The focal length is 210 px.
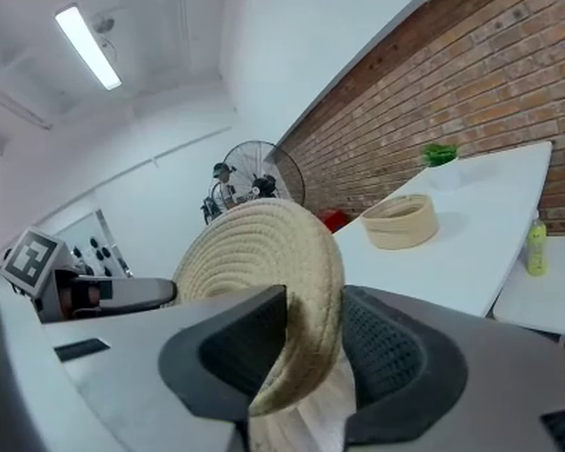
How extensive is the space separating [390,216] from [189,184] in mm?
2912

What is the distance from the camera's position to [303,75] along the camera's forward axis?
1.20 m

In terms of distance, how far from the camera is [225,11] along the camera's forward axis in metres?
1.60

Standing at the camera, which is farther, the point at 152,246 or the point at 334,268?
the point at 152,246

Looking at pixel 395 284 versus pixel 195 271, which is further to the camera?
pixel 395 284

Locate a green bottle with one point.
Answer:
(535, 249)

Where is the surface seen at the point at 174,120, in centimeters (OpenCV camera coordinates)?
(-165.0, -148.6, 272.9)

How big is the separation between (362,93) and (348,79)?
5.34 inches

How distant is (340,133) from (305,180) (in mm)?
1012

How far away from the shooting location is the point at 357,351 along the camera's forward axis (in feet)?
0.30

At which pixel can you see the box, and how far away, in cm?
[401,221], 41.9 cm

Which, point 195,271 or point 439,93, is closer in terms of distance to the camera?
point 195,271

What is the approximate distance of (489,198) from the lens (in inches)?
14.91

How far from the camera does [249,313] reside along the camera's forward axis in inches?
3.45

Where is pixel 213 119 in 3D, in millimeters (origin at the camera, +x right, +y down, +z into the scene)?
(-1099, -1580, 2892)

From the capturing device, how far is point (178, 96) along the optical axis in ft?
8.83

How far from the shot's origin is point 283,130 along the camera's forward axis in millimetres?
1923

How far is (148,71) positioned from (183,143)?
3.693 ft

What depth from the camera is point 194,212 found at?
9.676 ft
